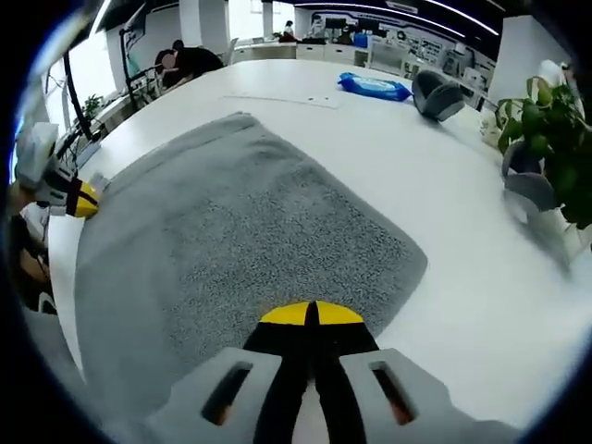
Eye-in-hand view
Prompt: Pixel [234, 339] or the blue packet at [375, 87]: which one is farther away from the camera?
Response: the blue packet at [375, 87]

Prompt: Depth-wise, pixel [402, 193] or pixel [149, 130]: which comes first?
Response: pixel [402, 193]

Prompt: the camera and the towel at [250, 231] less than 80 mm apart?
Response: nope

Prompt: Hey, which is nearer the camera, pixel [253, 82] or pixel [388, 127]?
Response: pixel [388, 127]

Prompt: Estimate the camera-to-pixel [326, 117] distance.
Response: approximately 286 mm

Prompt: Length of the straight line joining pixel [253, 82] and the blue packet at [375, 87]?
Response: approximately 328 mm

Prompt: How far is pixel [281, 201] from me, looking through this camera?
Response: approximately 165 mm

